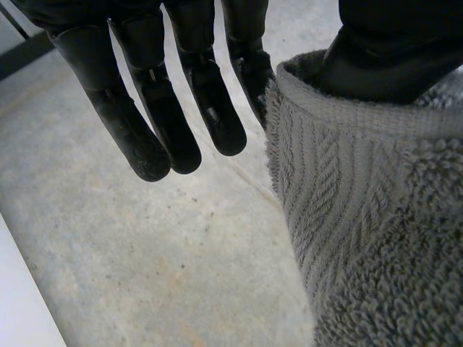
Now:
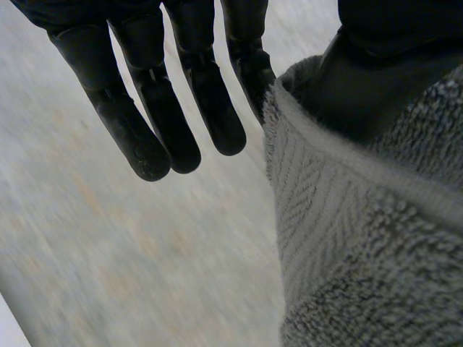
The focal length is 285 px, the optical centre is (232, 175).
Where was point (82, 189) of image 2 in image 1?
[190, 336]
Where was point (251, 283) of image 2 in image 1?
out of view
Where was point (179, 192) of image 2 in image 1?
[286, 327]
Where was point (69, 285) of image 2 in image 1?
out of view
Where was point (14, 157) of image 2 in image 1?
[127, 309]
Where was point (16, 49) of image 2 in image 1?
[120, 205]
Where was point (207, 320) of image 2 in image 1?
out of view
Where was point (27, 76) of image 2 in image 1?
[130, 228]
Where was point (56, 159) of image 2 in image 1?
[162, 306]
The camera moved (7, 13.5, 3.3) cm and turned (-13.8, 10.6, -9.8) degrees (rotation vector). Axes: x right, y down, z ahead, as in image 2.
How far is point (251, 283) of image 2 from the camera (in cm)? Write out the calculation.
Match in image 1: out of view, so can't triangulate
Depth by eye ≈ 59.0 cm
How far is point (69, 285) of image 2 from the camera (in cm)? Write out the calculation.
Match in image 1: out of view, so can't triangulate
Depth by eye ≈ 55.2 cm
